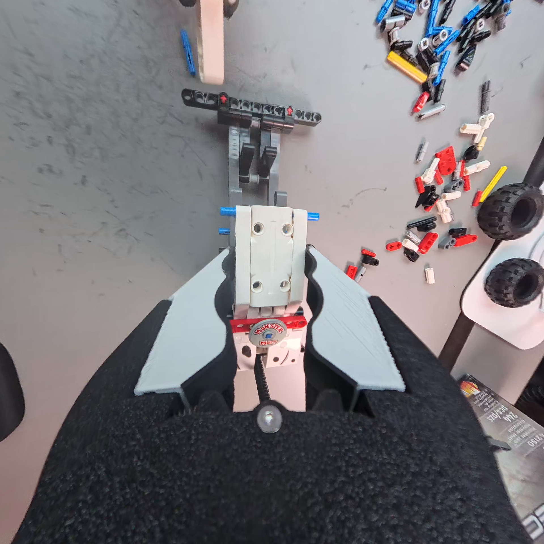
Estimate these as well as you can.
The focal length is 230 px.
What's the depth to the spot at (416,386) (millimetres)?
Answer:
62 millimetres
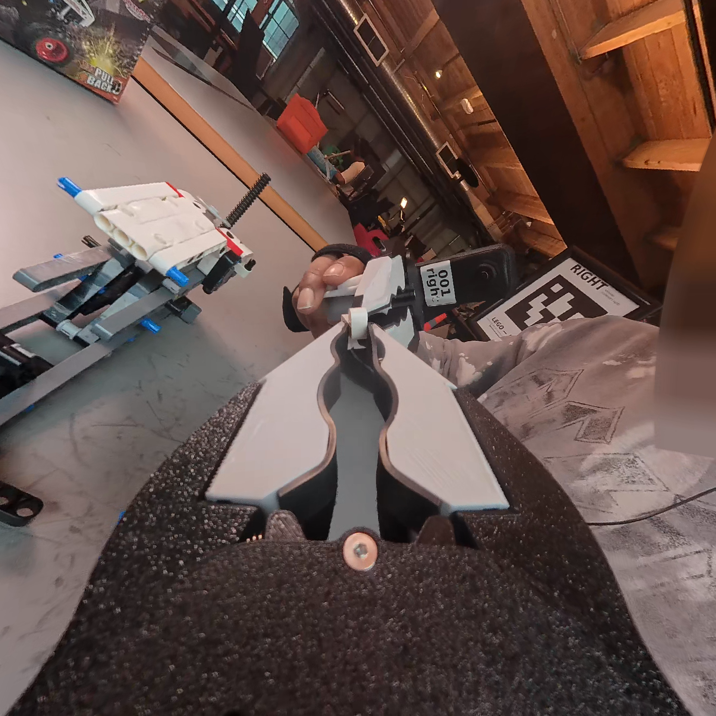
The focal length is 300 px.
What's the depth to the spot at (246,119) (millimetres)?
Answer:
931 millimetres
